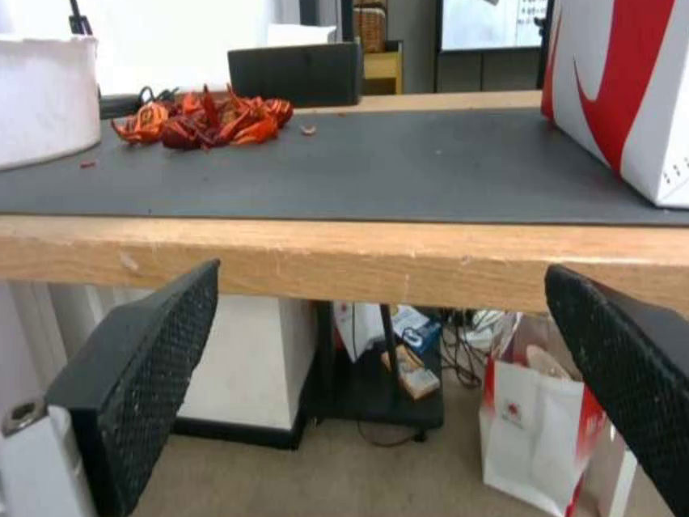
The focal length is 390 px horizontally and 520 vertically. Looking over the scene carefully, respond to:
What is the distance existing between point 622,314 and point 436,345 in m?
1.34

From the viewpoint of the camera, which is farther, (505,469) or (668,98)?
(505,469)

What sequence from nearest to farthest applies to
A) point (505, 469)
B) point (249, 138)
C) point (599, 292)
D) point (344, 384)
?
1. point (599, 292)
2. point (249, 138)
3. point (505, 469)
4. point (344, 384)

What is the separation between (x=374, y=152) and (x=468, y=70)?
98.18 inches

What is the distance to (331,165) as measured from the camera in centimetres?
33.7

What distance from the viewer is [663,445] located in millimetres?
77

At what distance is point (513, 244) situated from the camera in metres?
0.20

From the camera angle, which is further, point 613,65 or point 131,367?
point 613,65

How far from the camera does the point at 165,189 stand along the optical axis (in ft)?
0.99

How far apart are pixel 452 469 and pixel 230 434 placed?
65.8cm

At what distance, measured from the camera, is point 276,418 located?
1160mm

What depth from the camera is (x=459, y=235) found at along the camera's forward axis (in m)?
0.21

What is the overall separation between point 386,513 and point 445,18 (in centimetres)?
207.5

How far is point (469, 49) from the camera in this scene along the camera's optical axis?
2343 millimetres

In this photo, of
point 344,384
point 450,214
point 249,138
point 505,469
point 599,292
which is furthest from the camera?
point 344,384

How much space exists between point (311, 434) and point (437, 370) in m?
0.43

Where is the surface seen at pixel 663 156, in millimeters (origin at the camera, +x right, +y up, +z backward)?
(169, 41, -205)

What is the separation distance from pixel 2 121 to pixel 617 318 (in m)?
0.49

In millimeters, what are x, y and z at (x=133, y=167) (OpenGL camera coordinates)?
(-202, 65, -376)

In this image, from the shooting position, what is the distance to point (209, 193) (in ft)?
0.95

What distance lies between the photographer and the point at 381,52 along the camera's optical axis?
2.46m

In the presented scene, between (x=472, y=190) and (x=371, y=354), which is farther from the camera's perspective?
(x=371, y=354)

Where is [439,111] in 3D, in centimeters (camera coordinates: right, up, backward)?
(13.9, 16.1, -57.5)
